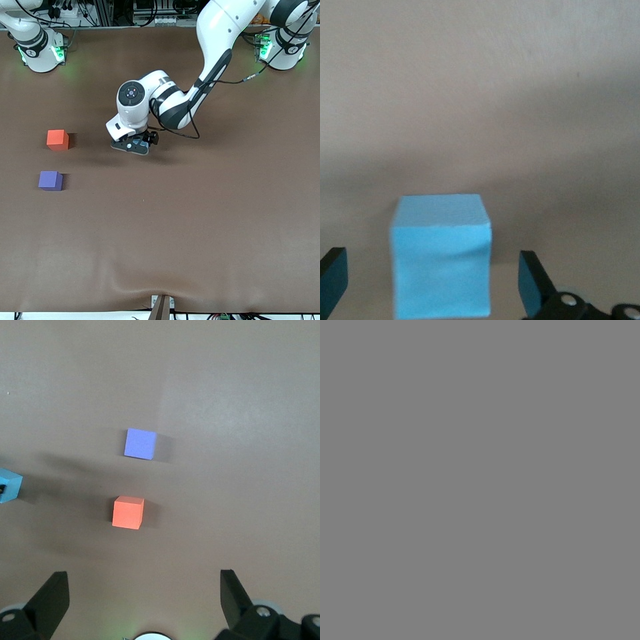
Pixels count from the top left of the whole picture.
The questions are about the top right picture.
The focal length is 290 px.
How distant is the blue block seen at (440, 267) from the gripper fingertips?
1.3 cm
